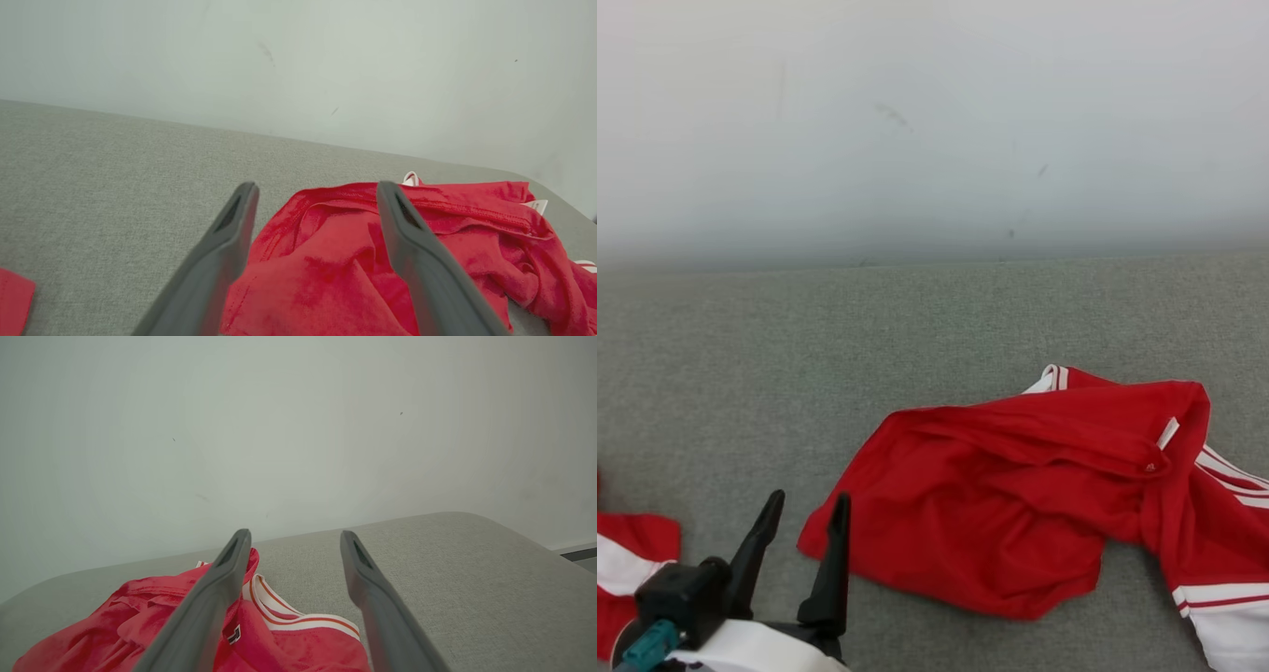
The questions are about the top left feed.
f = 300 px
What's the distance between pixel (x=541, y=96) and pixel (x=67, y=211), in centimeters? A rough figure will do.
Around 92 centimeters.
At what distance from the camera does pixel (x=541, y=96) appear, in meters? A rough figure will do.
Around 0.69 meters.
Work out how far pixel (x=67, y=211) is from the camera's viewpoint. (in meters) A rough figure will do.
Around 0.21 meters.
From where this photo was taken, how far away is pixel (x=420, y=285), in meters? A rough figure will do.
Around 0.07 meters.
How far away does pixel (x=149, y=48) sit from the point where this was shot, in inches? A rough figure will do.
Around 18 inches.
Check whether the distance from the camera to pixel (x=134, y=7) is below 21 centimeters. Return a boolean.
False
